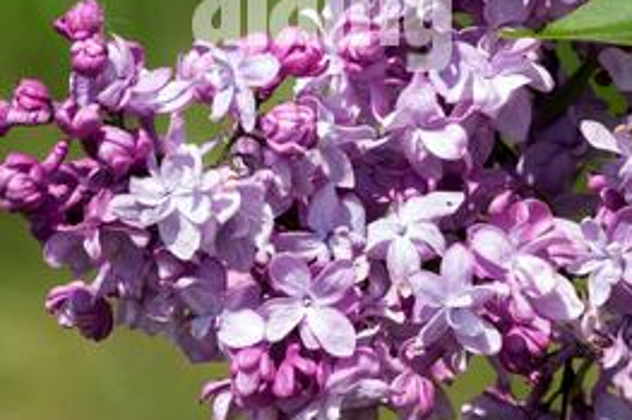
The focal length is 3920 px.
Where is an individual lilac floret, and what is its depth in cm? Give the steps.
Location: (311, 306)
Endpoints: (272, 260), (352, 354)
Size in the image = sqrt((352 - 272)^2 + (354 - 260)^2) = 123 px
Actual size ≈ 2.0 cm
Depth = focal length * actual size / size in the image = 3920 * 2.0 / 123 = 63.7 cm
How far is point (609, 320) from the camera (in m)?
0.656
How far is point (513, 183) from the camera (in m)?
0.666
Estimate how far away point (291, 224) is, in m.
0.655
